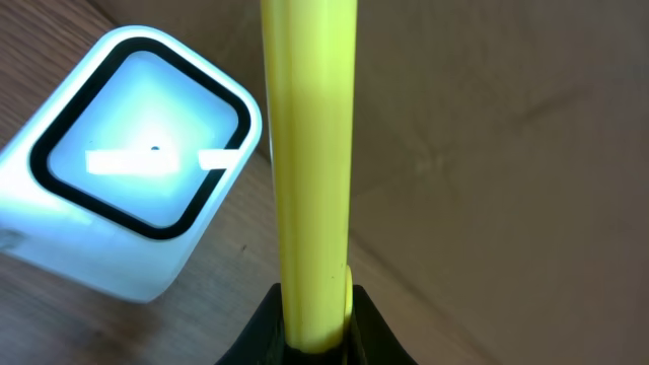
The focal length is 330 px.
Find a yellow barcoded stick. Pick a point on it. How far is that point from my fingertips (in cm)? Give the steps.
Where the fingertips would meet: at (320, 302), depth ~ 9.5 cm
Yellow barcoded stick: at (309, 25), depth ~ 5.0 cm
Ahead = object depth - fingertip depth = 5.0 - 9.5 = -4.5 cm
Right of the fingertips ~ -0.2 cm
Down from the fingertips ~ -5.9 cm
Total distance = sqrt(ahead**2 + right**2 + down**2) = sqrt((-4.5)**2 + (-0.2)**2 + (-5.9)**2) = 7.4 cm
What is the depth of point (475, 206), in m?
0.217
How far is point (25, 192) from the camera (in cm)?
13.4
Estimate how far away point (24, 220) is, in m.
0.136
